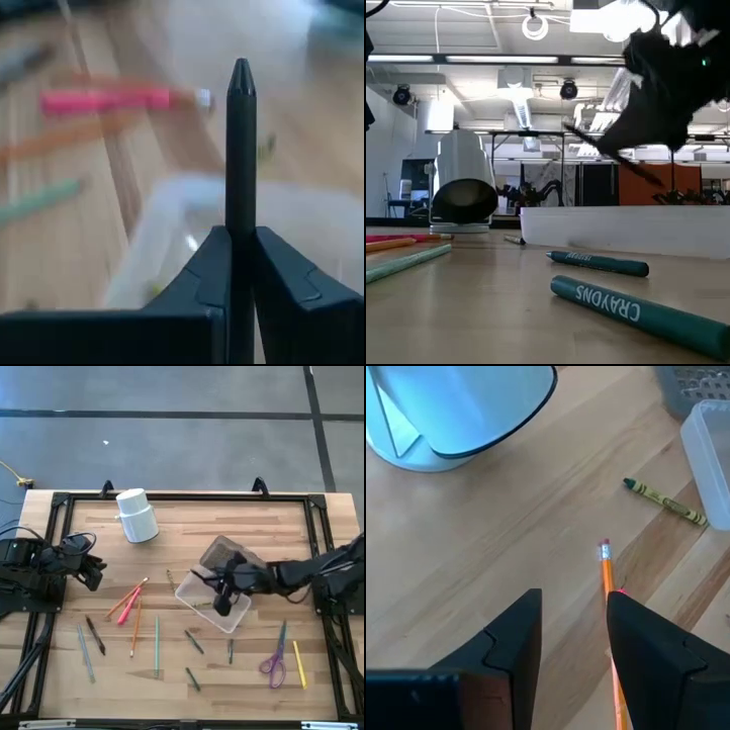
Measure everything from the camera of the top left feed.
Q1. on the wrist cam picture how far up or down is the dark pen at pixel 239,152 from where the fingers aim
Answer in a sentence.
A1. In the tool frame, the dark pen at pixel 239,152's up/down displacement from the approach line is 3.0 centimeters up.

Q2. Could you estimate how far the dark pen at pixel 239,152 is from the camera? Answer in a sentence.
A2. Looking through the camera, the dark pen at pixel 239,152 is about 9.7 centimeters away.

